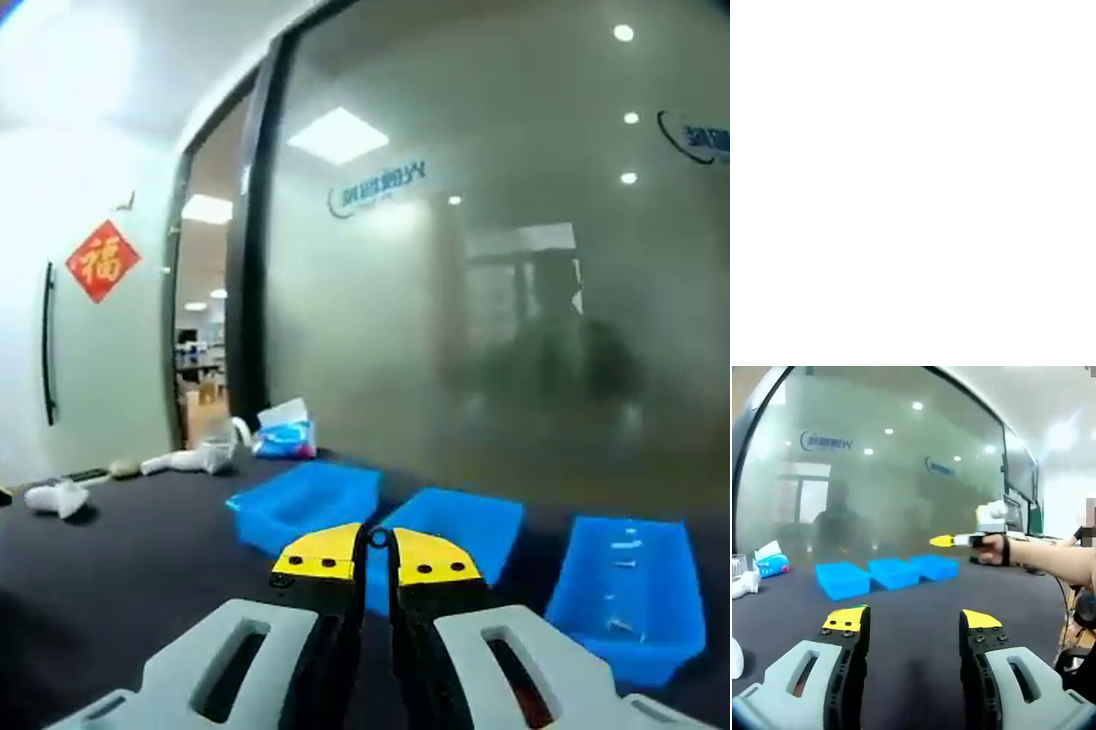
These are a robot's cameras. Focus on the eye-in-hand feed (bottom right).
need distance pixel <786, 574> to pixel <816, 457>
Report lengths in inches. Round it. 19 inches
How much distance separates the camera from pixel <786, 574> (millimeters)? 476 millimeters
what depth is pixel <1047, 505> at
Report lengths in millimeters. 1710 millimeters
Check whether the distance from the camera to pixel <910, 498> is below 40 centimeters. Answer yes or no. No
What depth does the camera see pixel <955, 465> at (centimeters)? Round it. 90 centimeters
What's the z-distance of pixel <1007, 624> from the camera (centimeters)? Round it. 26 centimeters
